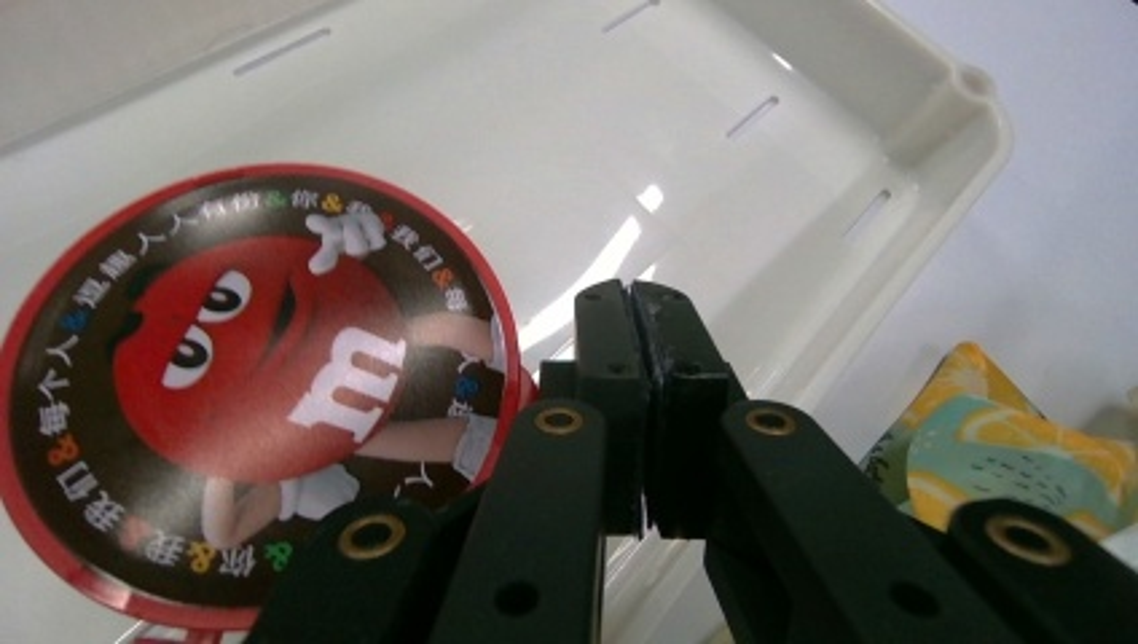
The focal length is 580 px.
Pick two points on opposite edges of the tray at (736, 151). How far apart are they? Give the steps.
Actual span ≈ 26.4 cm
Edges: (55, 126), (960, 217)
Span in the image = √((960 - 55)² + (217 - 126)²) = 910 px
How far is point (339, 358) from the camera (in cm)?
8.0
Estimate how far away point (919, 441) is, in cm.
13.9
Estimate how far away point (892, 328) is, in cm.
19.6
